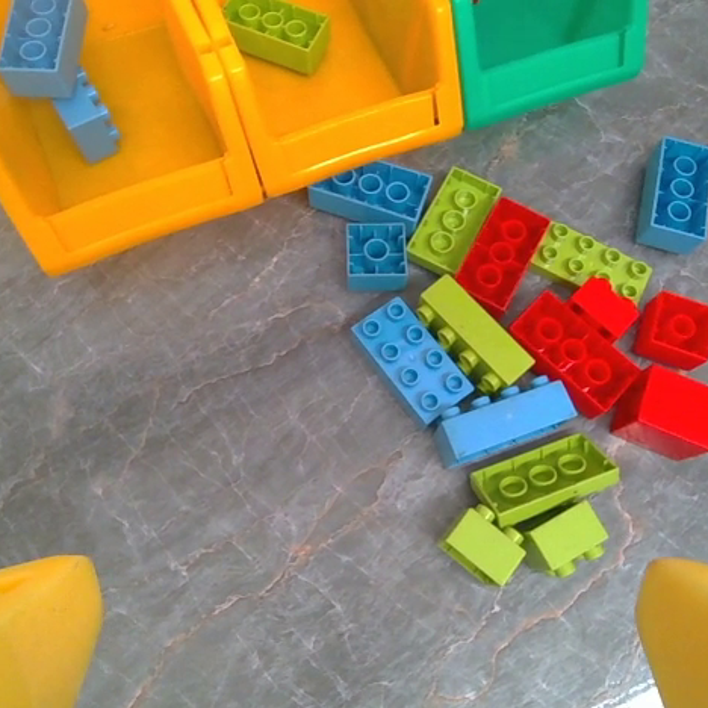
how far is the blue brick near (406, 360) in front of gripper along the direction its pointing
Roughly is fine. Reply in plain English.
0.21 meters along the approach axis.

Calculate the gripper-frame translation, excluding approach, that aligns the gripper with the orange bin near (112, 227). Roughly is fine. Reply in plain English.
Slide 0.13 meters left and 0.00 meters up.

What forward advance puts the fingertips level with the orange bin near (112, 227)? Roughly is fine. Reply in plain English.
Roughly 0.23 meters ahead of the tips.

The blue brick near (406, 360) — left of the gripper or not?
No

